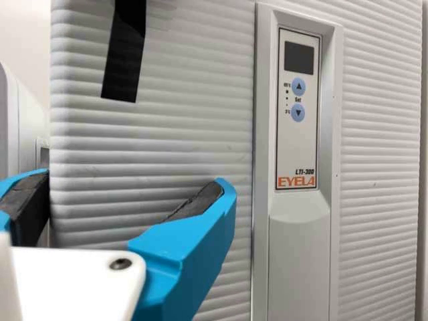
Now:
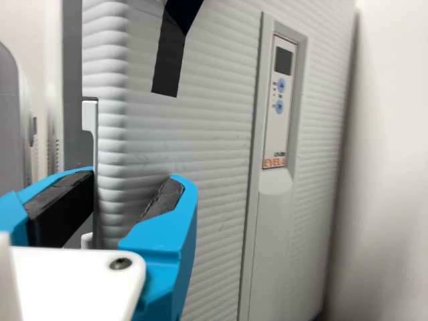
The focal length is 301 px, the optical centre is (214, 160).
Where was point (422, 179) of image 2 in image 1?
out of view
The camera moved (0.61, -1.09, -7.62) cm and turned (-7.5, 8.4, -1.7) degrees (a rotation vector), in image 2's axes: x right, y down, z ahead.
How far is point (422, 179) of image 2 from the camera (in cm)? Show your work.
Match in image 1: out of view, so can't triangulate
Depth ≈ 34.5 cm
